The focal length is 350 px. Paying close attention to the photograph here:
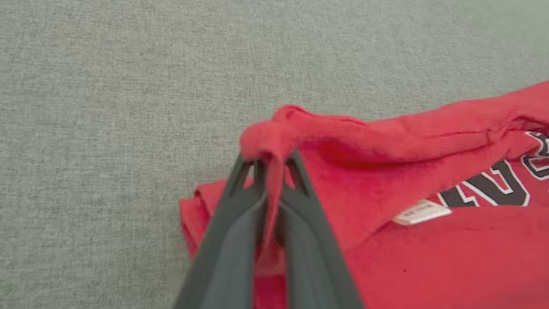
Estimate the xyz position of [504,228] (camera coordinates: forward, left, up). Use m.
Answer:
(0.214, -0.138, -0.044)

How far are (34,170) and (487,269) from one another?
23.1 centimetres

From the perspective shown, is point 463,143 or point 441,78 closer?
point 463,143

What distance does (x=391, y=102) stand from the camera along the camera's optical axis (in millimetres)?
232

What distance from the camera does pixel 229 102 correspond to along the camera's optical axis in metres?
0.19

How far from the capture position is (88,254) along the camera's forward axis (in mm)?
136

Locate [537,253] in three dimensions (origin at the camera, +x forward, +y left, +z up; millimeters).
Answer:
(214, -158, -59)

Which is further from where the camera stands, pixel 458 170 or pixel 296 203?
pixel 458 170

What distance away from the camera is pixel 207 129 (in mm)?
177

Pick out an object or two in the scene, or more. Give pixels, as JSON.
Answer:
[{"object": "cloth", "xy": [271, 142]}]

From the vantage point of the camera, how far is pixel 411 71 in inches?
10.10

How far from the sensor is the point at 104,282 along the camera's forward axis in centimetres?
13.4

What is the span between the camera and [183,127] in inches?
6.80

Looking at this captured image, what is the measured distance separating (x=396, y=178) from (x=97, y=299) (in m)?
0.15

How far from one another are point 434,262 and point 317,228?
0.14 meters

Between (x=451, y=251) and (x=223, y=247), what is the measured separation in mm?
167

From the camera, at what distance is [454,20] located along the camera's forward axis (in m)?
0.33

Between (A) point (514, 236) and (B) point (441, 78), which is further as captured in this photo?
(B) point (441, 78)
